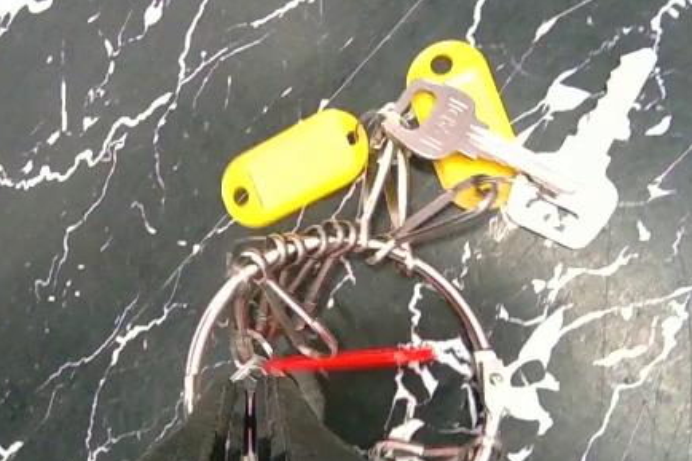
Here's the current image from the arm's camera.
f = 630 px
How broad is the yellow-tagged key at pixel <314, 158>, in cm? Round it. Something like 2 centimeters.
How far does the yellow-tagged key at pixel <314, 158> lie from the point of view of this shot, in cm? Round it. Close to 18 centimeters.
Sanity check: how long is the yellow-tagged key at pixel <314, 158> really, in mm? It's about 47 millimeters long.
